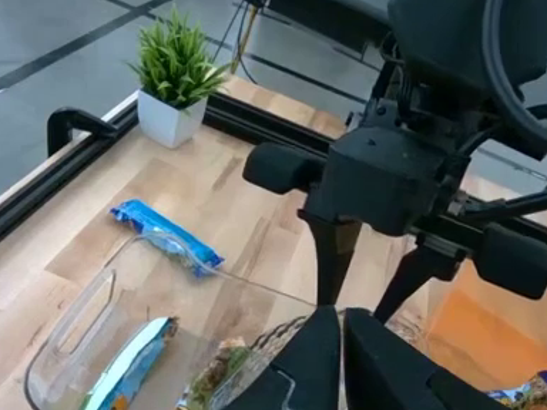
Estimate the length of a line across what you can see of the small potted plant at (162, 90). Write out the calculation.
True size ~ 15.1 cm
Endpoints: (142, 130), (197, 25)
Size in the image = sqrt((197 - 142)**2 + (130 - 25)**2) = 119 px
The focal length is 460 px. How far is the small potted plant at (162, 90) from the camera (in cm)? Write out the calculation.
Distance from the camera = focal length * true size / size in the image = 460 * 15.1 / 119 = 58.4 cm
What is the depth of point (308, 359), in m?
0.077
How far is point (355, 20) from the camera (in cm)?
85.7
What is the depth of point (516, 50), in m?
0.179
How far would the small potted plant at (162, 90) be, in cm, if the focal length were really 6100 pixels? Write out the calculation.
Distance from the camera = focal length * true size / size in the image = 6100 * 15.1 / 119 = 774.0 cm
